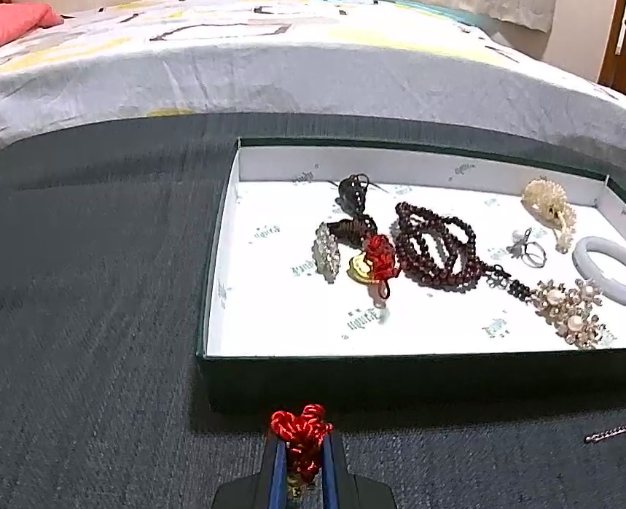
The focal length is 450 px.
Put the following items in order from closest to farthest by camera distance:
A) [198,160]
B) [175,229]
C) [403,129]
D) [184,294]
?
1. [184,294]
2. [175,229]
3. [198,160]
4. [403,129]

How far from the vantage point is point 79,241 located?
10.64 inches

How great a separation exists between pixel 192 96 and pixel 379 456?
500 millimetres

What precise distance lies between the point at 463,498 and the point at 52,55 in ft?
2.621

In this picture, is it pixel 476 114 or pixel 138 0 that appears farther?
pixel 138 0

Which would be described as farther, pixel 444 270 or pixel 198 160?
pixel 198 160

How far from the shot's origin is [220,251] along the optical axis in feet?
0.740

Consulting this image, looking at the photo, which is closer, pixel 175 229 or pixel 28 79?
pixel 175 229

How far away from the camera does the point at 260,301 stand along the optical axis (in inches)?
9.00

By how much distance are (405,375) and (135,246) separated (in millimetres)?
187

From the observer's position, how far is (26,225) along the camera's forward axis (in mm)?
287

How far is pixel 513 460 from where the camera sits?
0.160 meters

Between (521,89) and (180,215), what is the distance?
1.549ft

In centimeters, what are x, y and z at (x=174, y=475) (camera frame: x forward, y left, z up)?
(14.8, 5.3, -8.1)

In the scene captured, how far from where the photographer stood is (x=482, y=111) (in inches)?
21.19

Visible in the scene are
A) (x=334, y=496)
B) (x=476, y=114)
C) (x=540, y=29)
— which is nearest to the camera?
(x=334, y=496)

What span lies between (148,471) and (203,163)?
28.6 centimetres

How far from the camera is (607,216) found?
1.144ft

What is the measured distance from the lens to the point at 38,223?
29.0 cm

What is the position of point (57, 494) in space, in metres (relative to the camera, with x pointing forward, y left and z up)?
(0.134, 0.099, -0.088)

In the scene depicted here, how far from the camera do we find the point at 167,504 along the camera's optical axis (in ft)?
0.453

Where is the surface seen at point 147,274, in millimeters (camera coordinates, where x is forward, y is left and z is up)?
(245, 94, -9)

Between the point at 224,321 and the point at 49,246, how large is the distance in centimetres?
14.9
